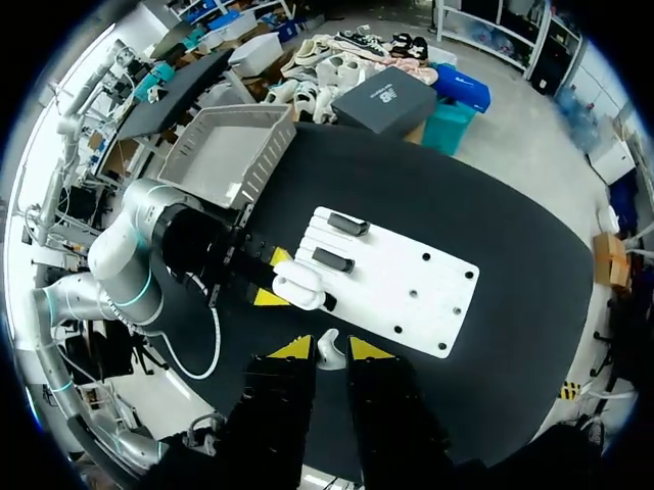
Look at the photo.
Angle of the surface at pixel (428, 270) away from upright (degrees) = 89
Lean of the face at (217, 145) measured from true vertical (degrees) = 90
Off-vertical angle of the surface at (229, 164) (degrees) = 90
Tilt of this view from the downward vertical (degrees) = 18
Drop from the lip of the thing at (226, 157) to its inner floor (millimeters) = 80
